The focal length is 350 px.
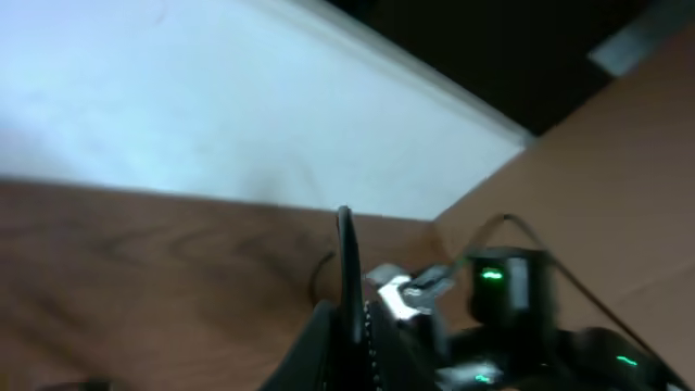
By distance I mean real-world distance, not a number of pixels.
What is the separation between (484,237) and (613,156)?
0.363 m

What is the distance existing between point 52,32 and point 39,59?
3.7cm

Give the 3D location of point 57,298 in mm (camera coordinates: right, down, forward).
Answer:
(-342, 119, 407)

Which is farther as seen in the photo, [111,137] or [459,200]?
[459,200]

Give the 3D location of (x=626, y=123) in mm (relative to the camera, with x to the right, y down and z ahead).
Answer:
(628, -165, 794)

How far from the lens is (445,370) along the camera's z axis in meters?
0.285

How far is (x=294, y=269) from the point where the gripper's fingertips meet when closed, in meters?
0.587

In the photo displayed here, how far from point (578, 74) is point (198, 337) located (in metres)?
1.010

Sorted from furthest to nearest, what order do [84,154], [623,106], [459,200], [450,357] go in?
1. [459,200]
2. [623,106]
3. [84,154]
4. [450,357]

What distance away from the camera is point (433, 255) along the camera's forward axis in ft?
3.360

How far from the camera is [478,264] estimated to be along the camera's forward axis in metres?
0.315

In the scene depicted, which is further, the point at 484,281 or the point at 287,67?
the point at 287,67

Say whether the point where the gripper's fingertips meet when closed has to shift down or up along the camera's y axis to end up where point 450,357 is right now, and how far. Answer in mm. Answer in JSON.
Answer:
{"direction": "down", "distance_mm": 106}

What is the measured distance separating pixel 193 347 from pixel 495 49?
761 millimetres

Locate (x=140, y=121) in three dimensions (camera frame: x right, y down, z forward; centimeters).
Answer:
(-27.2, -9.7, 45.5)

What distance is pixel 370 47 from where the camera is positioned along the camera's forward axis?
0.509 m

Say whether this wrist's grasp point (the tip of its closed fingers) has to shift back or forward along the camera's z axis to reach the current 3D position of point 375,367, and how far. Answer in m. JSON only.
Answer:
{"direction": "back", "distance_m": 0.032}

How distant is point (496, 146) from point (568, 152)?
0.583 ft

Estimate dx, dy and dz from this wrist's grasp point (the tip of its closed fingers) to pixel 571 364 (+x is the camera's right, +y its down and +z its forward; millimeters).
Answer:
(176, 99, 180)

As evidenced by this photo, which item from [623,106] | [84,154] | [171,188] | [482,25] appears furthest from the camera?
[623,106]

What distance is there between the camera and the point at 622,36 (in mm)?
822

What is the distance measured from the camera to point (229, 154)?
56.6 centimetres

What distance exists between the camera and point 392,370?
60mm

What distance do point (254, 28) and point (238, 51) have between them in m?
0.035

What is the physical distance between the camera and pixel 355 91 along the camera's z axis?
55.2cm

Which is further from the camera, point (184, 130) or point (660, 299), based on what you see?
point (660, 299)

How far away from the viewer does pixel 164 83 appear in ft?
1.384
